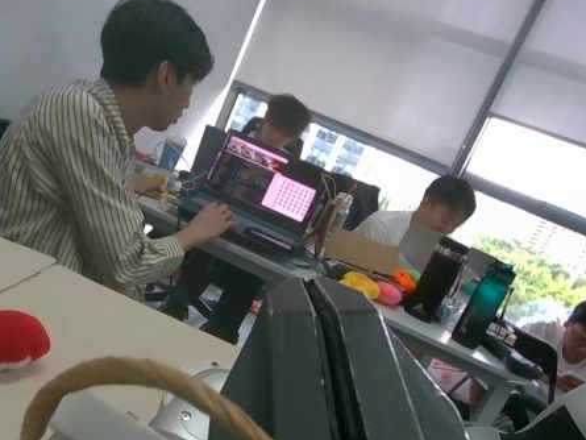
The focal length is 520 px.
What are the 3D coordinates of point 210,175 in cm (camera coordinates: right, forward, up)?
(-23.0, 143.0, 12.0)

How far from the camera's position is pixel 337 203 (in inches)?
54.77

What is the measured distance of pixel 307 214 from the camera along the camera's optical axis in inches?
55.87

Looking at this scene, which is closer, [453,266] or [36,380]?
[36,380]

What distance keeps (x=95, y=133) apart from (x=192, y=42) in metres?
0.267

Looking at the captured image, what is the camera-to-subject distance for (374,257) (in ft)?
4.541

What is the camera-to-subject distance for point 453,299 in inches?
52.25

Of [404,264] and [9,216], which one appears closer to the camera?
[9,216]

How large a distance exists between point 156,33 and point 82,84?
0.165m

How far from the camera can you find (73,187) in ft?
2.880

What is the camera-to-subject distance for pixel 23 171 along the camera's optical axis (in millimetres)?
897

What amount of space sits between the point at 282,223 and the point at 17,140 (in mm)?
720

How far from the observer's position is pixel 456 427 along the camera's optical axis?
0.066 m

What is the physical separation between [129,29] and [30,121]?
247 mm

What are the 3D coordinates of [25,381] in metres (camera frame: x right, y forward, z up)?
(-0.232, 0.423, -0.140)

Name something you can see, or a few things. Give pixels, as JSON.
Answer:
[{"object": "tan cord handle", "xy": [142, 372]}]

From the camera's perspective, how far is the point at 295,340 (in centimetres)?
6.9

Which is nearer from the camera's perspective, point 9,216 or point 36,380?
point 36,380
